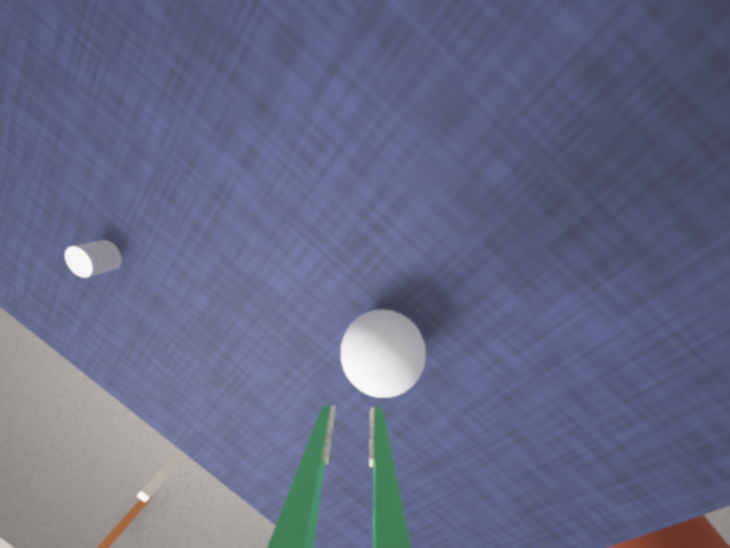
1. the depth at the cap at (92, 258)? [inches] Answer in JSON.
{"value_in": 6.8}
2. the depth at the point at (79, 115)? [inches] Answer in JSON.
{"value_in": 6.3}
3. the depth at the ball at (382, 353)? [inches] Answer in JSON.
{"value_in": 4.9}
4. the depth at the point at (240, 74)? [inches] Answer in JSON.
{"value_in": 5.4}
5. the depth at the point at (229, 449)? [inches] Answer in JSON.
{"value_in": 9.0}
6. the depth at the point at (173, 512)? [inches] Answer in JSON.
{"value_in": 71.3}
